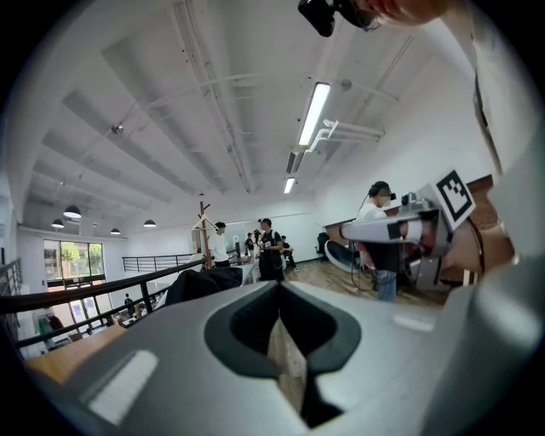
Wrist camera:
Estimate the camera's range to point (175, 146). Round it.
2.3 metres.
Estimate the camera's range to point (212, 152). Round it.
3.1 metres.
Estimate the camera's range to point (297, 219). Round it.
5.7 metres.
Estimate the camera's range to point (214, 202). Round it.
5.5 metres.
Estimate the camera's range to point (275, 191). Round it.
5.8 metres.
Estimate the camera's range to point (269, 123). Round it.
2.3 metres.
What's the range from the camera to point (270, 195)? Round it.
5.8 metres.
Q: distance between point (269, 123) and point (214, 202)? Round it.
4.4 metres.
